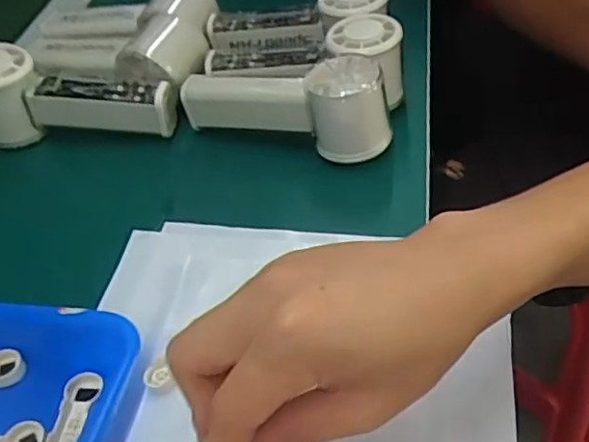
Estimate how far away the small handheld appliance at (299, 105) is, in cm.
45.6
